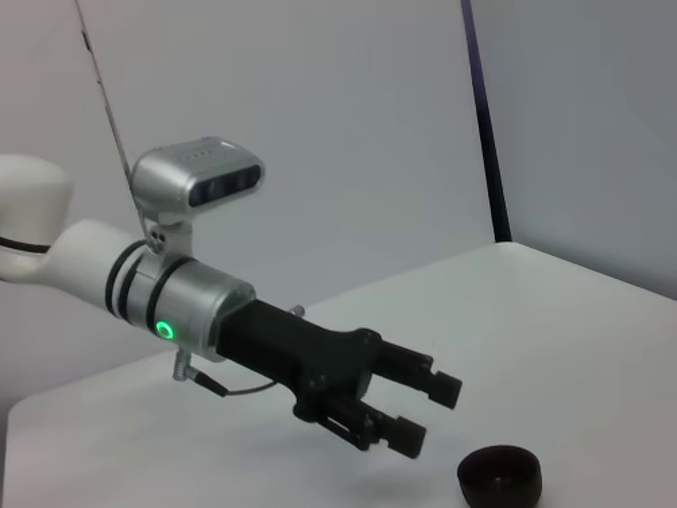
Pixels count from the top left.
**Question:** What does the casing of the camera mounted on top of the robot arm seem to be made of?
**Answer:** Silvery metal

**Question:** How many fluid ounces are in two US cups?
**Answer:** 16 fluid ounces

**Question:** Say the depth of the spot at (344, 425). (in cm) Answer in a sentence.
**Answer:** The camera is separated from the spot at (344, 425) by 48.1 centimetres.

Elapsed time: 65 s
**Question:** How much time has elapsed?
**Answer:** 65 seconds have elapsed.

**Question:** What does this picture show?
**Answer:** A white and silver robot arm with a black two-fingered gripper and a mounted camera reaches over a white table towards a small, dark, round object.

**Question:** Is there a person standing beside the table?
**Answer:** No, there is no person in view.

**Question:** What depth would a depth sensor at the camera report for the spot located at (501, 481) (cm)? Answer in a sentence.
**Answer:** The range from the camera to the spot located at (501, 481) is 51.0 centimetres.

